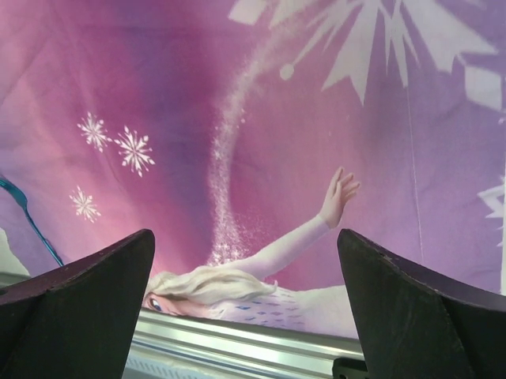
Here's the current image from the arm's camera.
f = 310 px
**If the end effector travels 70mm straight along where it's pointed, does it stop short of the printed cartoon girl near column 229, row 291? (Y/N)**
N

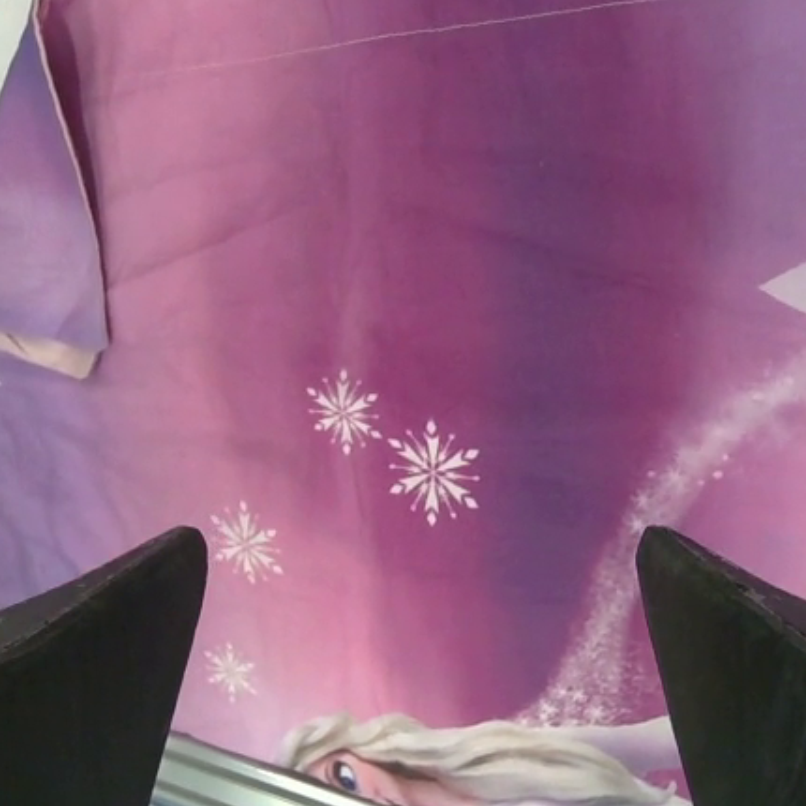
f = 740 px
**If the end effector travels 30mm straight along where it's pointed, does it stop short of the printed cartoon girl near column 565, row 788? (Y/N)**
N

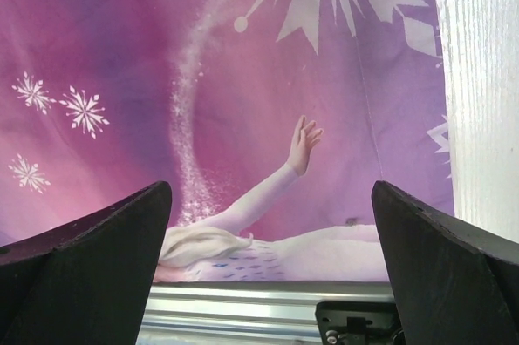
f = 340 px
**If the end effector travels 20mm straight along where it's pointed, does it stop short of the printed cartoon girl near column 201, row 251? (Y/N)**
Y

